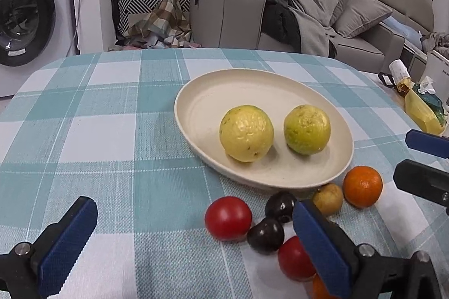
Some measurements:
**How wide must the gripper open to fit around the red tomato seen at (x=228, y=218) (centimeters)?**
3.2 centimeters

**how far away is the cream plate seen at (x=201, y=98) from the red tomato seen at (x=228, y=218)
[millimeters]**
165 millimeters

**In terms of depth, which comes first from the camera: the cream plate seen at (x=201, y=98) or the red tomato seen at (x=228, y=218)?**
the red tomato

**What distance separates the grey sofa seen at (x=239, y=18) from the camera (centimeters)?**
85.8 centimeters

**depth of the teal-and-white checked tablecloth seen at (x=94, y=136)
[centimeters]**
23.1 centimeters

